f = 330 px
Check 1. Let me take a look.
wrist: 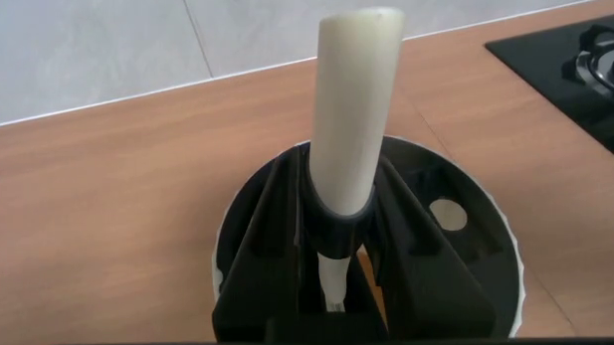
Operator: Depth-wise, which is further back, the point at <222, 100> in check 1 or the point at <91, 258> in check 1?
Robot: The point at <222, 100> in check 1
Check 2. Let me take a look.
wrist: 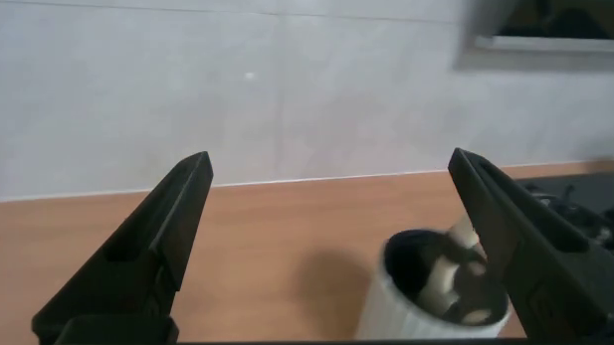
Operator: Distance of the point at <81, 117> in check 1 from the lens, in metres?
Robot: About 0.568 metres
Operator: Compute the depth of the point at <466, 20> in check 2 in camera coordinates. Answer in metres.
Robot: About 0.763 metres
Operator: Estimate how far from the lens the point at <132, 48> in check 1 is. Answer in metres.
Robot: About 0.560 metres
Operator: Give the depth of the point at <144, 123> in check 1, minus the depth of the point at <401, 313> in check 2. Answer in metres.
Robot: 0.200 metres
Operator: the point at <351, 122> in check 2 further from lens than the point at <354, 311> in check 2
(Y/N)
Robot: Y
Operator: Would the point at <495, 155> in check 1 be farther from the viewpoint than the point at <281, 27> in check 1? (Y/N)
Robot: N
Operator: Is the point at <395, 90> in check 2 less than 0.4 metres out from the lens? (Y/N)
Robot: N
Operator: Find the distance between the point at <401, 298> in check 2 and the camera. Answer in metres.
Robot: About 0.340 metres
